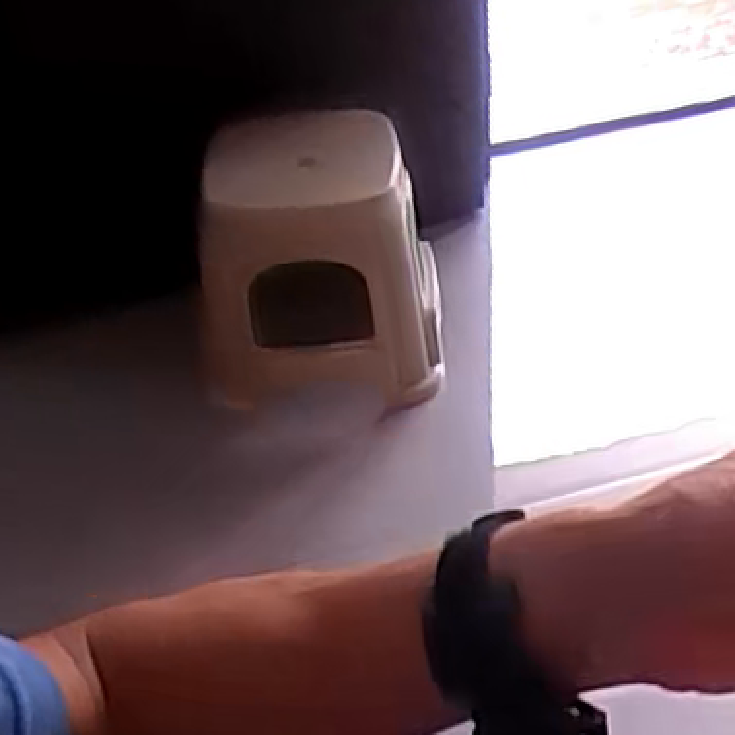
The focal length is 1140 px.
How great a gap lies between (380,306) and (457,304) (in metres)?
0.56

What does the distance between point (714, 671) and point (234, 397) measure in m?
1.20

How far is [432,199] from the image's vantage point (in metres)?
1.76

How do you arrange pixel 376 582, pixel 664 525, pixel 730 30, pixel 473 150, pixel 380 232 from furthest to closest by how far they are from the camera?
pixel 730 30, pixel 473 150, pixel 380 232, pixel 376 582, pixel 664 525

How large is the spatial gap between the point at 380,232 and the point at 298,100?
1.396 feet

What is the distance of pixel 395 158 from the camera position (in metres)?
1.48

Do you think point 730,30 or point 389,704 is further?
point 730,30

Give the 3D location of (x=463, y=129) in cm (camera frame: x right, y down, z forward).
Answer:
(14.0, -34.5, 164.7)

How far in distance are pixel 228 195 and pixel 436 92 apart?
0.38 m

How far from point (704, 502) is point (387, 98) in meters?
1.40

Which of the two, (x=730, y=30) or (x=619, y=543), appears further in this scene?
(x=730, y=30)

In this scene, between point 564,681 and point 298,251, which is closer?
point 564,681

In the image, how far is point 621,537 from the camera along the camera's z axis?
0.34 meters

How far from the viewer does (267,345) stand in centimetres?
146.4

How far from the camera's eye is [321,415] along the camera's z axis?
4.912 ft

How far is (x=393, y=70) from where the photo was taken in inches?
63.34

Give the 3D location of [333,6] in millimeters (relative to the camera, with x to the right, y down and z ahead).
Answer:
(-45, -481, 1524)

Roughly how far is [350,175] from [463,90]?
258 mm

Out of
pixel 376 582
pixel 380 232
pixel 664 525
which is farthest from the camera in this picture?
pixel 380 232

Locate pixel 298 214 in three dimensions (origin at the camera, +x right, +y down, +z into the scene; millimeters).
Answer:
(-84, -187, 1396)

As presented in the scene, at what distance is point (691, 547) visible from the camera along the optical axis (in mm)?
331

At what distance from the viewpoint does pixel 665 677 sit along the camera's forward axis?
1.159 feet

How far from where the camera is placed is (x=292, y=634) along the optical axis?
41.6 centimetres
